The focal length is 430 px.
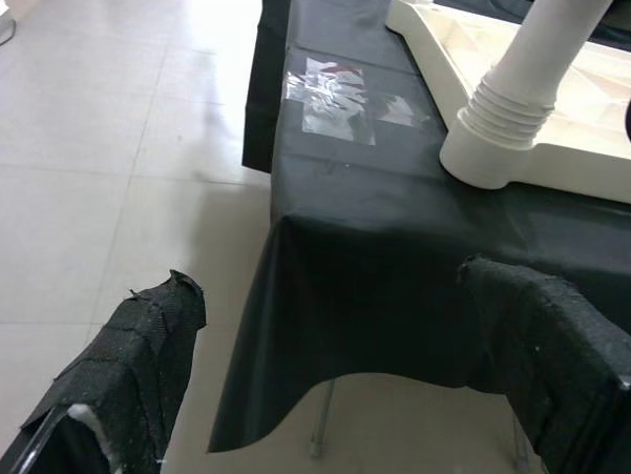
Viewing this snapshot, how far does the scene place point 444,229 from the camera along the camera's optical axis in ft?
0.883

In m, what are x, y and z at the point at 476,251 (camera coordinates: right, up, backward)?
(0.100, -0.009, -0.266)

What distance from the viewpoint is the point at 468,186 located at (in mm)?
303

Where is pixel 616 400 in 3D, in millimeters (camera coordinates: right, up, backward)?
(43, -23, -60)

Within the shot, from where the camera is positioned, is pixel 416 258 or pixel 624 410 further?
pixel 416 258

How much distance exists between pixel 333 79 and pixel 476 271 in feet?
1.073

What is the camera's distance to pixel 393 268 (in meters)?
0.270

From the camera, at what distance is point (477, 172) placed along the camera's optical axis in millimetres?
293

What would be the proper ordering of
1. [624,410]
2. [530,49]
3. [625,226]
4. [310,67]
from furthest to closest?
[310,67], [625,226], [530,49], [624,410]

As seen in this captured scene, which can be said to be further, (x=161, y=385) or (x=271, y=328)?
(x=271, y=328)

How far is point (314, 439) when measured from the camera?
82.9cm

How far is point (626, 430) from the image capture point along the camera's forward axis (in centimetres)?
6.1

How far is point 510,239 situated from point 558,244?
0.036 m

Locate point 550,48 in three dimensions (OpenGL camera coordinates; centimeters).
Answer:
(13.2, 10.6, -23.7)

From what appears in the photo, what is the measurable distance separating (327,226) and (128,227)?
1.058m

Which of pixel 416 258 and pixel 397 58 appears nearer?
pixel 416 258

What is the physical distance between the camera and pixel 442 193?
291 millimetres

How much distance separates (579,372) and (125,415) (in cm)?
7.1

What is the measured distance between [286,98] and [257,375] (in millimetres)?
215

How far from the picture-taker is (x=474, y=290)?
0.101 metres

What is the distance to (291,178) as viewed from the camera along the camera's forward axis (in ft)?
0.885

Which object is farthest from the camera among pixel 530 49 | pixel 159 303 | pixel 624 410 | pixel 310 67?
pixel 310 67

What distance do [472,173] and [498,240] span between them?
0.053 meters
